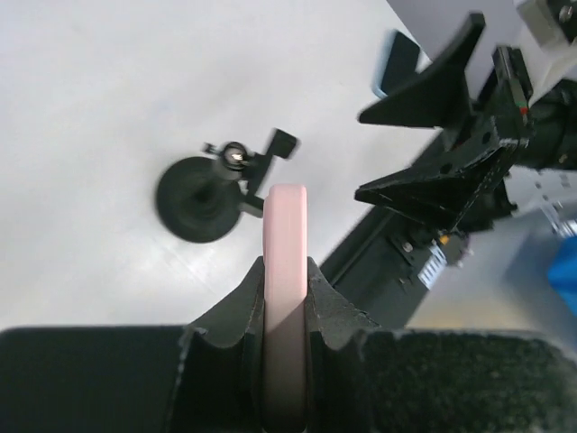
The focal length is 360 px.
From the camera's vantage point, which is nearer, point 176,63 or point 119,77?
point 119,77

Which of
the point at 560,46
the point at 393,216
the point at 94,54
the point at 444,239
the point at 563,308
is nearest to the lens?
the point at 560,46

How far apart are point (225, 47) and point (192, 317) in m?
0.382

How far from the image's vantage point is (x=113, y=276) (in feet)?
1.322

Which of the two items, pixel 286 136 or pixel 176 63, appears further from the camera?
pixel 176 63

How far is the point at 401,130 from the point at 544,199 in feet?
0.835

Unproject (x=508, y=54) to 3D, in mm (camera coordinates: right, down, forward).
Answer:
(151, -116, 243)

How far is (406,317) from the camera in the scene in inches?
21.74

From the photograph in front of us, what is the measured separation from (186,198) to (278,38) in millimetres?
305

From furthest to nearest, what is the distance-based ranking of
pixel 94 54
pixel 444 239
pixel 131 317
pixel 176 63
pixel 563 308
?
pixel 563 308 > pixel 444 239 > pixel 176 63 > pixel 94 54 > pixel 131 317

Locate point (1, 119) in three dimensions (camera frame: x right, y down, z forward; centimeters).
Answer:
(-32.0, -11.3, 38.7)

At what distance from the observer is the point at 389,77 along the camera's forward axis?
24.56 inches

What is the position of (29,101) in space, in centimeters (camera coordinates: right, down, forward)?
(-29.9, -13.8, 40.0)

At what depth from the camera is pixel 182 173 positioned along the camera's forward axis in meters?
0.449

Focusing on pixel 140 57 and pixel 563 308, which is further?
pixel 563 308

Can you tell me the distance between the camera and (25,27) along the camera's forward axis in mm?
413

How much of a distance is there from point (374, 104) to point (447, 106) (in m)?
0.064

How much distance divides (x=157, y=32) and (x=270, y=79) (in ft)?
0.551

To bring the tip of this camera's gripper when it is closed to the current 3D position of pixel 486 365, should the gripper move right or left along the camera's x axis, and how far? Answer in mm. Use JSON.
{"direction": "right", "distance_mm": 19}

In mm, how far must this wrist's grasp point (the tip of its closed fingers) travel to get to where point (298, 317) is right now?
51

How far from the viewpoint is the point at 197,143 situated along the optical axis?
18.58 inches

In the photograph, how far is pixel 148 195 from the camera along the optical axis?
43.4cm

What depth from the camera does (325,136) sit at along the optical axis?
0.557m

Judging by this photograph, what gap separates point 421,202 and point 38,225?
0.393 m

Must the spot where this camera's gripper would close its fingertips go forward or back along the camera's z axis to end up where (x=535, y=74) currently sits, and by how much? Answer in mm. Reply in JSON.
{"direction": "forward", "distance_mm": 70}

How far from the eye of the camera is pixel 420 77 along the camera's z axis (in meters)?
0.301

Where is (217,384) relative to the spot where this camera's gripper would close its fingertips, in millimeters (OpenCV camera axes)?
(-9, 7, -98)
